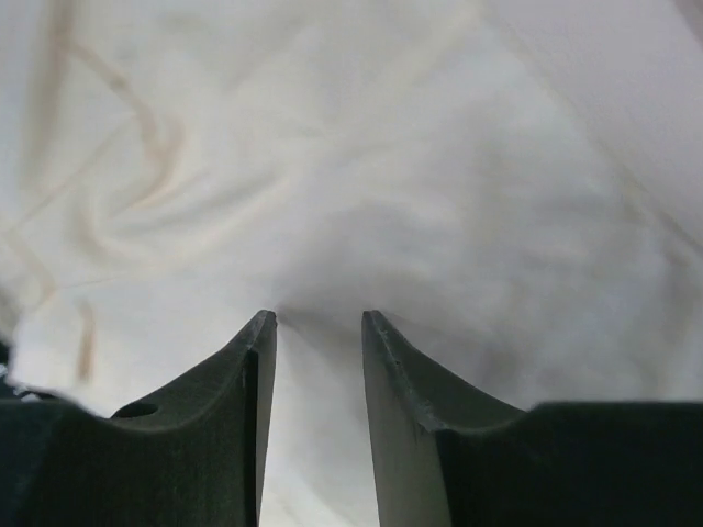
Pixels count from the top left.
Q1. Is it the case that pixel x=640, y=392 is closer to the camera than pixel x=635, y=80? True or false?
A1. false

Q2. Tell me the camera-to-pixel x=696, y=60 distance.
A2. 113 millimeters

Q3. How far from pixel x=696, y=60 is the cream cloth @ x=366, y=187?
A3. 82 millimeters

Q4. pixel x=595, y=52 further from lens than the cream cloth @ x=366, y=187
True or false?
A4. false

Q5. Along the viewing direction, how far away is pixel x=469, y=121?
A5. 127 millimeters

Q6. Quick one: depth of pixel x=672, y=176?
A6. 121 millimeters

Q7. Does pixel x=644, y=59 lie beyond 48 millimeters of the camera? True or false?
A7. true

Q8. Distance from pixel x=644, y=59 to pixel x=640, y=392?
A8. 90 millimeters

